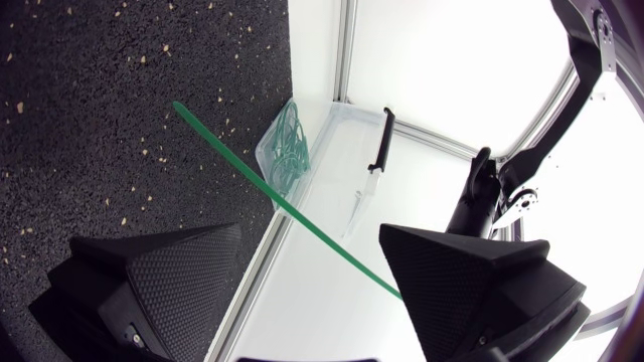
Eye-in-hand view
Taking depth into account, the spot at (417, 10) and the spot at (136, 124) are sixty-eight centimetres apart.
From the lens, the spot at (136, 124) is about thirteen centimetres away.
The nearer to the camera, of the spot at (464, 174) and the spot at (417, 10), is the spot at (417, 10).
